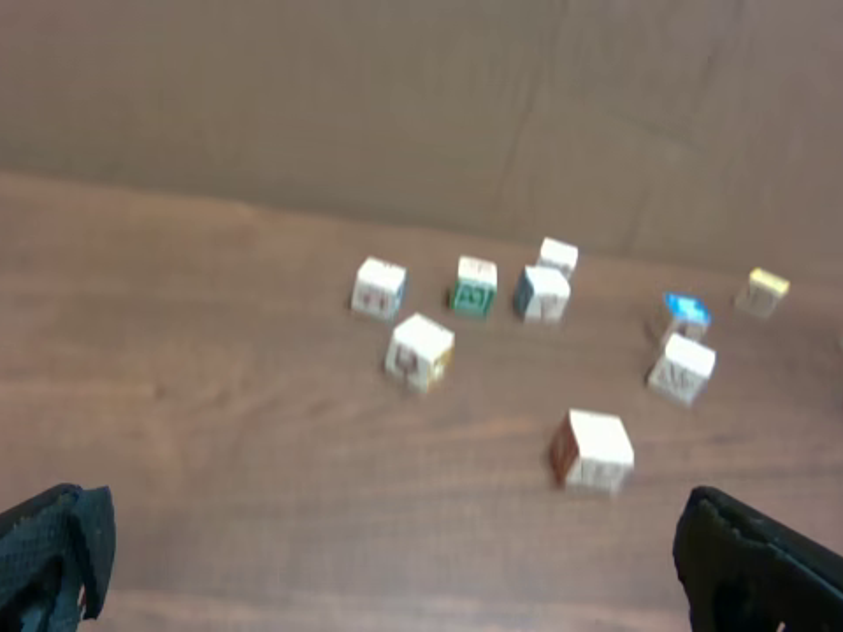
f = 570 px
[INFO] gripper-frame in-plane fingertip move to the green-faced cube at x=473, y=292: right by 7.5 centimeters; down by 9.9 centimeters
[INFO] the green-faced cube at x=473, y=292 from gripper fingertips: 34.5 centimeters
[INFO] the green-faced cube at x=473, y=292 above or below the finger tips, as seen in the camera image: above
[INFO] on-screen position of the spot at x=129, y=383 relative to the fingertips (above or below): above
